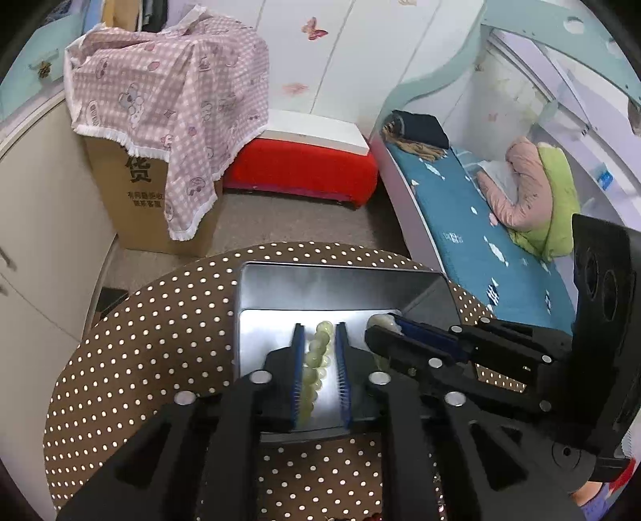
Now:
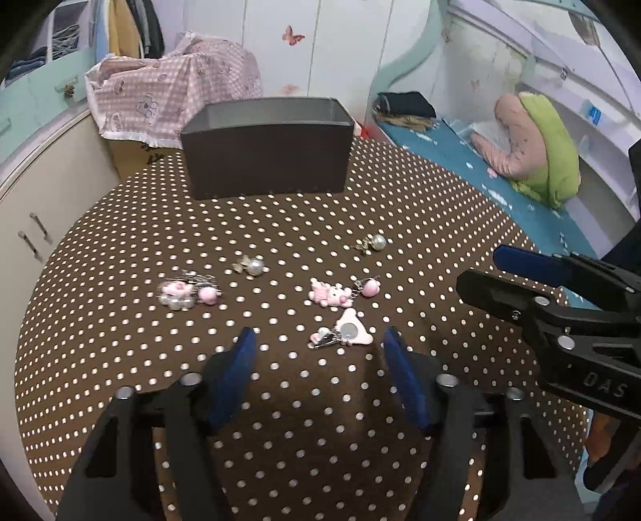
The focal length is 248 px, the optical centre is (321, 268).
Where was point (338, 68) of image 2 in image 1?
[355, 74]
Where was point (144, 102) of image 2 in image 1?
[128, 94]
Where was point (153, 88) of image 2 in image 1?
[141, 78]
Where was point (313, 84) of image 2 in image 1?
[324, 86]
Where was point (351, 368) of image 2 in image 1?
out of view
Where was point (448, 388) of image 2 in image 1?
on the gripper
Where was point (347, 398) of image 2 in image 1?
out of view
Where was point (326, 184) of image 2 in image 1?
hidden
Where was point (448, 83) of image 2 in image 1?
[465, 112]
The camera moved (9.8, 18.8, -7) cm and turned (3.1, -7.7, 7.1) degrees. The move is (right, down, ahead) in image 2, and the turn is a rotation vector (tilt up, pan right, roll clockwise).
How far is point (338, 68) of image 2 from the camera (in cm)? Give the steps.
Same point in image 1: (355, 74)
Lens distortion: too large to triangulate
Depth ≈ 112.3 cm
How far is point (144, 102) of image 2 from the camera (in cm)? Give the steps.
Same point in image 1: (128, 94)
Lens distortion: too large to triangulate
Depth ≈ 52.2 cm
